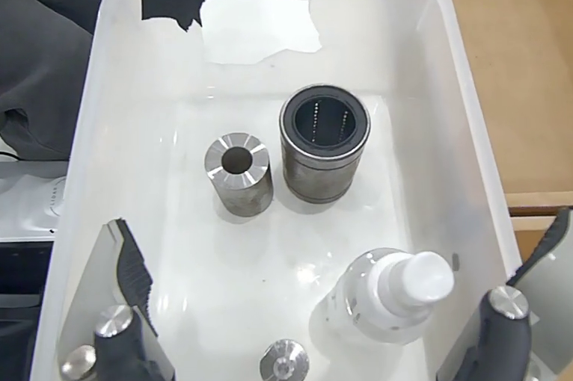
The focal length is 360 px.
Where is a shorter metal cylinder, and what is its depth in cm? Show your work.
Pixel: (238, 160)
Edge pixels: (223, 136), (263, 210)
Span in pixels = sqrt((263 - 223)**2 + (210 - 136)**2) = 84 px
Real span ~ 5.5 cm
Depth = focal length * real span / span in pixels = 360 * 5.5 / 84 = 23.6 cm
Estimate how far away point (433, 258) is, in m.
0.105
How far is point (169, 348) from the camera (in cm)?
22.1
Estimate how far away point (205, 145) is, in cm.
27.3
